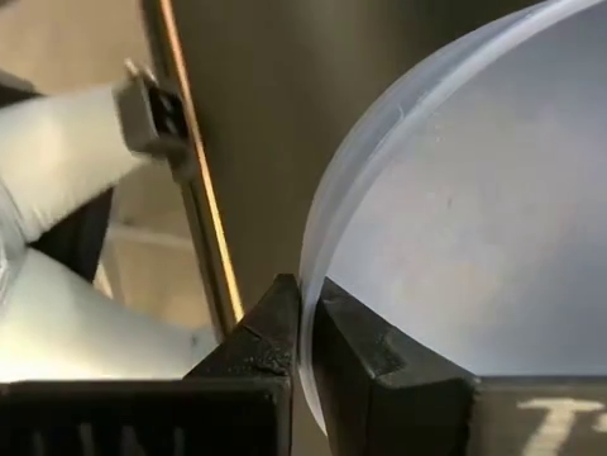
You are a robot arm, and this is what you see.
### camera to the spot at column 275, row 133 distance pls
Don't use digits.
Twenty-nine centimetres

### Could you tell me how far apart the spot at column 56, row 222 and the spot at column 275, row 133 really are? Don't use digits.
Forty-nine centimetres

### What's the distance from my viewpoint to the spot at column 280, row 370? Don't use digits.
Six centimetres

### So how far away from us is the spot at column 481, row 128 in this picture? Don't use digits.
Eleven centimetres

